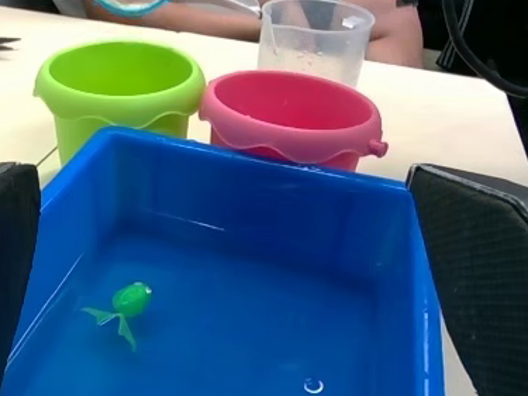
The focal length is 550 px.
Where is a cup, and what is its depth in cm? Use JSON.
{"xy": [314, 35], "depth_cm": 38.9}
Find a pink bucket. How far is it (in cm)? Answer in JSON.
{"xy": [335, 131], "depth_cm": 31.1}
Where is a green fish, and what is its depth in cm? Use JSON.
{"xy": [128, 303], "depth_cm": 28.8}
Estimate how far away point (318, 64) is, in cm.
40.4
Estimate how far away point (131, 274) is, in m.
0.323
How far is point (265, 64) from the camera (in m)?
0.437
